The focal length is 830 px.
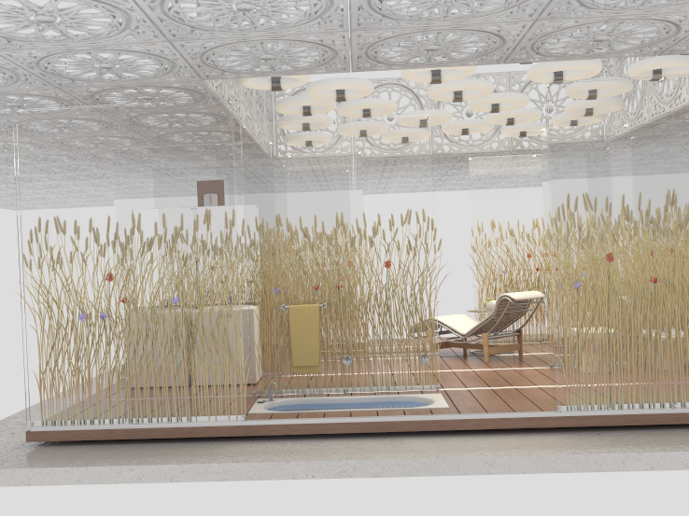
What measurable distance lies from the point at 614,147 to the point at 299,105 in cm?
381

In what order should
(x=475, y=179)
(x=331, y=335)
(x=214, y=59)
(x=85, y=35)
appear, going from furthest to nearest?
(x=475, y=179) > (x=331, y=335) > (x=214, y=59) > (x=85, y=35)

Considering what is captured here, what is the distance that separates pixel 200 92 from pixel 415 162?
2.11 meters

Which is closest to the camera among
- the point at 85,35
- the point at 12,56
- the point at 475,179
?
the point at 85,35

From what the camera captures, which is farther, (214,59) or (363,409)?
(363,409)

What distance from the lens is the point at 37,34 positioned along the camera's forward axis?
5.22 metres

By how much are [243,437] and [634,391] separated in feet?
10.3

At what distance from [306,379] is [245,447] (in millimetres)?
1524

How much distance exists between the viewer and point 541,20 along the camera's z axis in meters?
5.52

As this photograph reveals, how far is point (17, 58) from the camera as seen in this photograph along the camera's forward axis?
227 inches

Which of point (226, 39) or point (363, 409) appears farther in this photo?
point (363, 409)

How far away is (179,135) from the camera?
6637mm

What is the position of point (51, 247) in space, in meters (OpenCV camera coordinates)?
(-2.39, -0.08, 6.65)

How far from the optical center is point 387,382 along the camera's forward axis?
787 centimetres

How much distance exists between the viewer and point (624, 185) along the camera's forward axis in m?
6.59

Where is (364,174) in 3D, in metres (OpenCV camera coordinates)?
(0.19, -0.79, 7.86)

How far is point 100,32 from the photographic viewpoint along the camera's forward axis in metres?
5.23

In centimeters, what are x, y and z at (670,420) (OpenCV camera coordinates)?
(256, 128, 661)

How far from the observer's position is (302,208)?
25.8 feet

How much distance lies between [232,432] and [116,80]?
9.83ft

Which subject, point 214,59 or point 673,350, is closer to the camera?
point 214,59

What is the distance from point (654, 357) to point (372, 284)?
2.57m

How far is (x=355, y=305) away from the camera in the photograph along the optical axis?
787 centimetres
